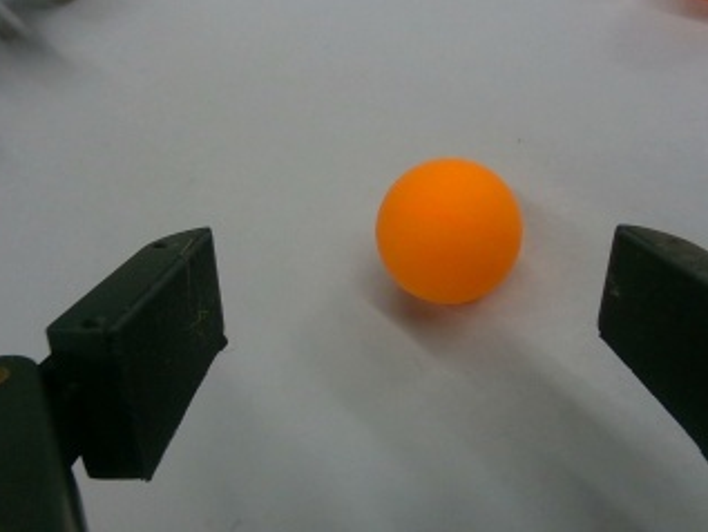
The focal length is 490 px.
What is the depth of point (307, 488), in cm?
12.6
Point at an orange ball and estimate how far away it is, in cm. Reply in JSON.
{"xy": [447, 215], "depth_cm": 12.2}
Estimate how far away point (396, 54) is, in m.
0.210
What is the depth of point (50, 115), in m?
0.254
